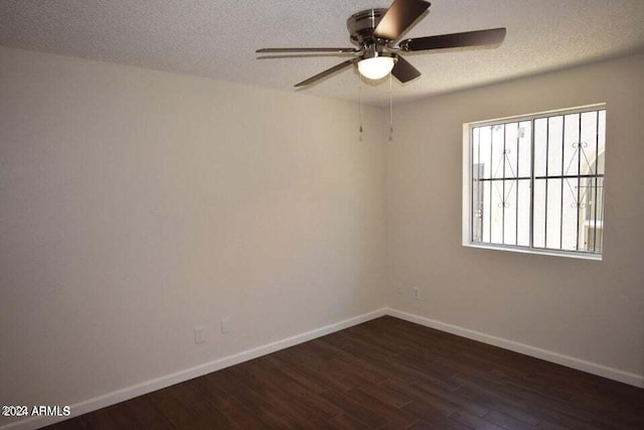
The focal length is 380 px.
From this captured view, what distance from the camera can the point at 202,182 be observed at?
3189 millimetres

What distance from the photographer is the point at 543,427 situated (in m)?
2.45

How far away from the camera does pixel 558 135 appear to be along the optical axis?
337 cm

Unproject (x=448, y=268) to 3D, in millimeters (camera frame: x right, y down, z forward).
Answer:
(1347, 569, 4090)

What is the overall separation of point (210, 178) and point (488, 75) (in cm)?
253

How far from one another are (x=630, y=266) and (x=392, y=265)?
7.51 feet

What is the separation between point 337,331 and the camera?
416cm

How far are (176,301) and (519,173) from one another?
3.28 m

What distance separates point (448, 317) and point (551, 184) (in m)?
1.69

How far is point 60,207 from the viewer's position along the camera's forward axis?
2.58 metres

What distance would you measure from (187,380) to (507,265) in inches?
119

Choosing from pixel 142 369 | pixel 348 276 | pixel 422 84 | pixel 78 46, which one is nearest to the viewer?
pixel 78 46

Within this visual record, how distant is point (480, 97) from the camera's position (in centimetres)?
371

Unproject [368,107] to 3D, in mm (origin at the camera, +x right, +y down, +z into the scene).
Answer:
(542, -1248, 4441)

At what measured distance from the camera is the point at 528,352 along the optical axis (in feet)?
11.4

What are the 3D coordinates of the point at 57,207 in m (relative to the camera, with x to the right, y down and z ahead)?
(-1.77, -0.05, 2.57)

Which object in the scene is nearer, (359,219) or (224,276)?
(224,276)

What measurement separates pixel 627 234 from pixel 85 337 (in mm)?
4040

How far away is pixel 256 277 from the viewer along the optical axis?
3.54m

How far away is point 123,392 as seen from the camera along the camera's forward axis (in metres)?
2.82

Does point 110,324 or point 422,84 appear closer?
point 110,324

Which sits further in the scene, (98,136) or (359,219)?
(359,219)

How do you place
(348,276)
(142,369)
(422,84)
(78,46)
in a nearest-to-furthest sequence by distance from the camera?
(78,46) < (142,369) < (422,84) < (348,276)
